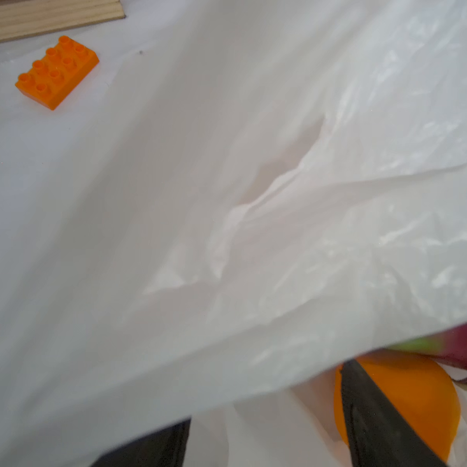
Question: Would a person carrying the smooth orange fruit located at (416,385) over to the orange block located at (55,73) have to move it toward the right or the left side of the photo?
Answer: left

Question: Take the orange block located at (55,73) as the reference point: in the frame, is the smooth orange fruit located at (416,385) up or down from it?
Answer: down

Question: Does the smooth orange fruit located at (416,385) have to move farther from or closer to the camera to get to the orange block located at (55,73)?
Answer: farther

